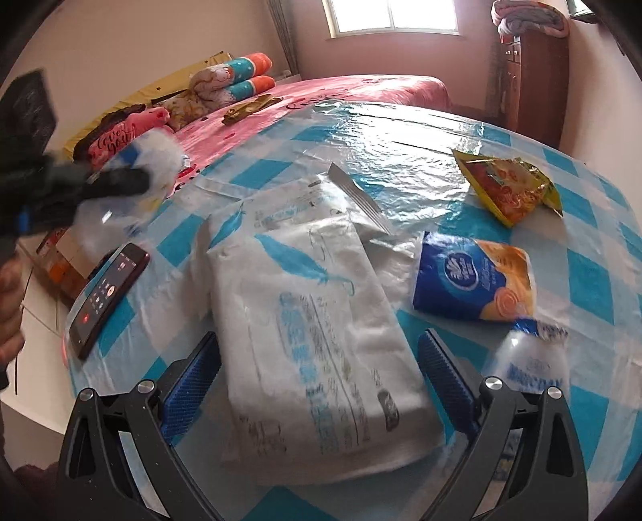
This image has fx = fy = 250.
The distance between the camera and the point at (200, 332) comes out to 14 cm.
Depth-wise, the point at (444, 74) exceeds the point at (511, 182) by 149 cm.
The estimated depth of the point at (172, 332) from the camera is 15 cm.
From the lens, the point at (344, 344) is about 10 cm away.
